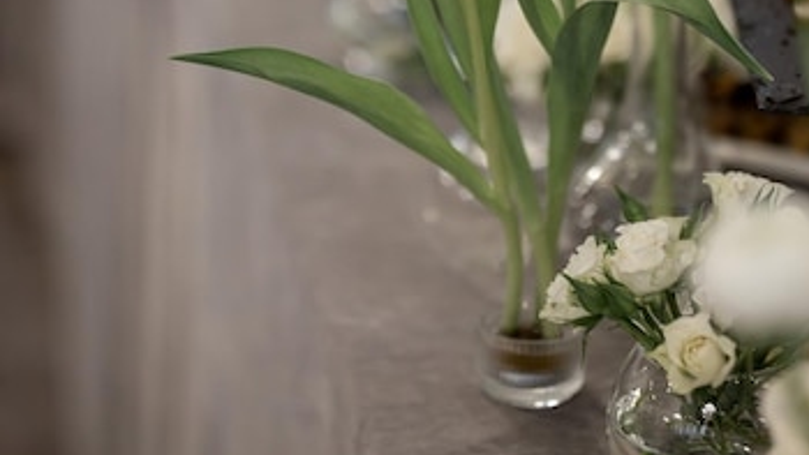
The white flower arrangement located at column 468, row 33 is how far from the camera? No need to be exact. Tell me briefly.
Depth: 1.6 metres.
